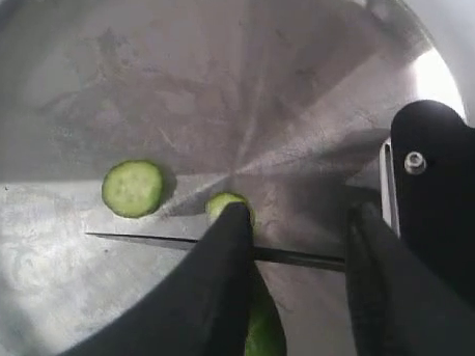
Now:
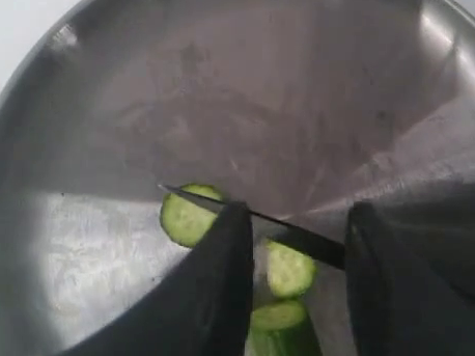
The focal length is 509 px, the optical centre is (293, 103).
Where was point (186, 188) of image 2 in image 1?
[123, 165]
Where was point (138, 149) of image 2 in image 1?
[71, 137]
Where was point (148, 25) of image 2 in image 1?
[61, 17]
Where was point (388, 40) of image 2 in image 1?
[295, 2]
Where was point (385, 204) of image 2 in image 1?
[312, 151]
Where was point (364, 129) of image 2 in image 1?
[283, 86]
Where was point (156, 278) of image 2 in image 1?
[109, 250]
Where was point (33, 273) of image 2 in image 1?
out of view
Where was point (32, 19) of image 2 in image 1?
out of view
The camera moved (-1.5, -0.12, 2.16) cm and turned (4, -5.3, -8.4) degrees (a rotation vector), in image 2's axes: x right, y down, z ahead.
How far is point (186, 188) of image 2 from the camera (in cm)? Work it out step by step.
Same point in image 1: (123, 165)
Lens distortion: small
Without the rotation = (123, 165) rotated by (-4, 5.3, 8.4) degrees = (163, 177)
Disparity in x = 163 - 186 = -23 px
Pixels from centre = 163 - 293 = -130 px
Depth = (focal length * move right - pixels from centre * move ahead) / disparity = (509 * (-1.5) - (-130) * 2.16) / (-23) = (-763.5 - (-280.8)) / (-23) = -482.7 / (-23) = 21.0 cm
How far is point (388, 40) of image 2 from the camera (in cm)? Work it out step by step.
Same point in image 1: (295, 2)
Lens distortion: small
Without the rotation = (295, 2) rotated by (-4, 5.3, 8.4) degrees = (354, 43)
Disparity in x = 354 - 388 = -34 px
Pixels from centre = 354 - 293 = 61 px
Depth = (focal length * move right - pixels from centre * move ahead) / disparity = (509 * (-1.5) - 61 * 2.16) / (-34) = (-763.5 - 131.76) / (-34) = -895.26 / (-34) = 26.3 cm
